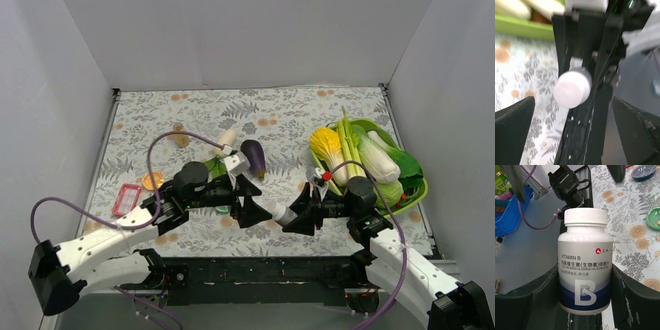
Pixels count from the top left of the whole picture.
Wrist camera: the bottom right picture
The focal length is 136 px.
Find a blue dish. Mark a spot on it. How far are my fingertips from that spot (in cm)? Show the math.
Where the fingertips would meet: pixel (585, 266), depth ≈ 14.9 cm
Blue dish: pixel (643, 170), depth ≈ 43.3 cm
Ahead = object depth - fingertip depth = 43.3 - 14.9 = 28.4 cm
Right of the fingertips ≈ 18.5 cm
Down from the fingertips ≈ -27.2 cm
Distance = √(ahead² + right² + down²) = √(28.4² + 18.5² + (-27.2)²) = 43.5 cm
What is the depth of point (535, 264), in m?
0.46
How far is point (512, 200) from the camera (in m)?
0.70
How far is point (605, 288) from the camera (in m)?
0.11
